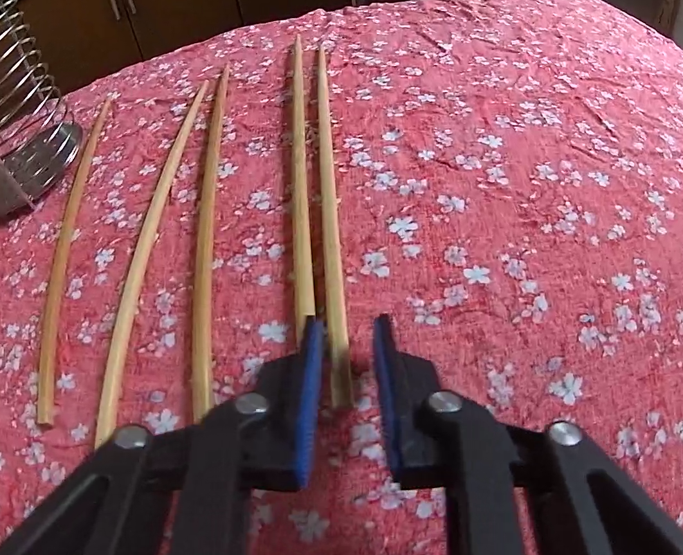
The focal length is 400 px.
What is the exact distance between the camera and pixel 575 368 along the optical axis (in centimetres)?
12.3

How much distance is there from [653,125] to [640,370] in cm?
18.8

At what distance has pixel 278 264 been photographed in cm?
16.0

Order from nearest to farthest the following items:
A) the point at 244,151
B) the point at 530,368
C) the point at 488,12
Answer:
the point at 530,368 → the point at 244,151 → the point at 488,12

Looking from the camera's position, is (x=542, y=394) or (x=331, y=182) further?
(x=331, y=182)

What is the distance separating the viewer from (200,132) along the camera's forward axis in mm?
223

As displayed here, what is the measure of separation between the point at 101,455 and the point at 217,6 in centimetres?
141.7

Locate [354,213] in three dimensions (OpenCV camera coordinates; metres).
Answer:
(0.006, -0.028, 0.172)

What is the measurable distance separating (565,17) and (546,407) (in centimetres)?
41.9

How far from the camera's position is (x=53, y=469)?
114 millimetres

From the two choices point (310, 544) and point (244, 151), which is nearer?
point (310, 544)

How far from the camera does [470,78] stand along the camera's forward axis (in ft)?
0.774

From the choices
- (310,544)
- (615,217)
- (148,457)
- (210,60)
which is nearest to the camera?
(148,457)

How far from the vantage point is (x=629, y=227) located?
0.152 m

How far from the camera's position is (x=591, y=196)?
16.5 centimetres

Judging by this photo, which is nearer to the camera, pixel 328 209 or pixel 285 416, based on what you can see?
pixel 285 416

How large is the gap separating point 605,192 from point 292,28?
0.289 meters

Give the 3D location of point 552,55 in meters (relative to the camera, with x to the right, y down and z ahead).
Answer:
(0.177, -0.179, 0.256)

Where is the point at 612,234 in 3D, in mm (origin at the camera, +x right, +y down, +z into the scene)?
(125, -16, 151)

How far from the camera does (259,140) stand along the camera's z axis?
21.1 cm

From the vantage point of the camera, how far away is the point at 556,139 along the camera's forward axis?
0.626 feet

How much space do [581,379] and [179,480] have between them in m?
0.129

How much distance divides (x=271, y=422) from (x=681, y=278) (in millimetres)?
180
